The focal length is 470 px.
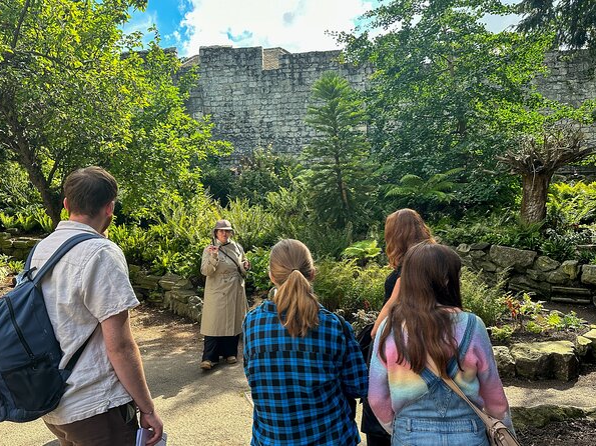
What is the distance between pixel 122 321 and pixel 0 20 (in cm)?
639

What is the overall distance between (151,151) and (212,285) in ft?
10.2

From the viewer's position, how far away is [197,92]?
57.4ft

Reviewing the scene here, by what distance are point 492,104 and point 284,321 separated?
10.6 m

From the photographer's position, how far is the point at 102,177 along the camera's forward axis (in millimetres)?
2046

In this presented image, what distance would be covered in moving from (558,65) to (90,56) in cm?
1492

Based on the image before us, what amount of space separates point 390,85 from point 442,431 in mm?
10348

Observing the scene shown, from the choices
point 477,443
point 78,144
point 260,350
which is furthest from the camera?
point 78,144

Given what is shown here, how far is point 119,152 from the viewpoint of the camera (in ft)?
23.9

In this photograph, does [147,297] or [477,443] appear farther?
[147,297]

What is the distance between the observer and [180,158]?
803 cm

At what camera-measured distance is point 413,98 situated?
11234 mm

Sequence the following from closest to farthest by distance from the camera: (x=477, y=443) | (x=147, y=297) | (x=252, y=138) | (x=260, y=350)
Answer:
(x=477, y=443), (x=260, y=350), (x=147, y=297), (x=252, y=138)

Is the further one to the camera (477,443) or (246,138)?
(246,138)

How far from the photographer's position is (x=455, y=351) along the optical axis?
179 centimetres

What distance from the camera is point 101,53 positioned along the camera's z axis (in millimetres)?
7550

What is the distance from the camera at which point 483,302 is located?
5.77 metres

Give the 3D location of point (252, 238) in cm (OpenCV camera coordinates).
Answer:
(-91, 31, 949)

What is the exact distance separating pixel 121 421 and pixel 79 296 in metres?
0.56

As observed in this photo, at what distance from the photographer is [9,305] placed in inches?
71.0

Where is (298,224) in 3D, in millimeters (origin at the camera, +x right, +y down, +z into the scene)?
(-1, 31, 9853)

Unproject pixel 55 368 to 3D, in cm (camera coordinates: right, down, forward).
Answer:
(-93, 56, 180)

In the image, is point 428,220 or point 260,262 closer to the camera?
point 260,262
